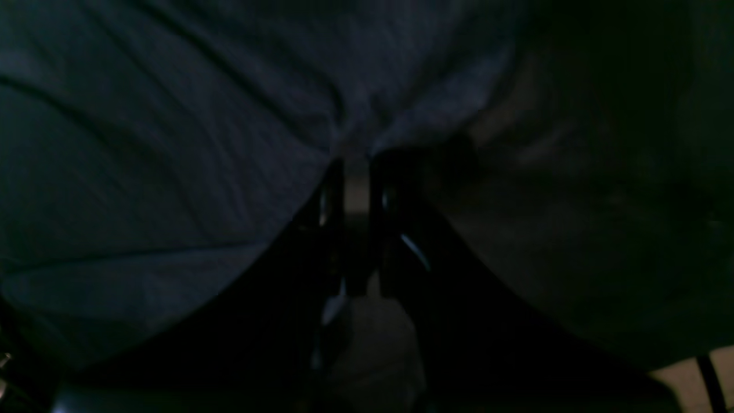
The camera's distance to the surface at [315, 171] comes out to 160mm.
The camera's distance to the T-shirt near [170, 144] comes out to 182mm.
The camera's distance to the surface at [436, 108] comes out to 129mm.
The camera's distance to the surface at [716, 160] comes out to 109mm.
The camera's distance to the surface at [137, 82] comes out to 168mm.
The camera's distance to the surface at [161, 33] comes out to 149mm.
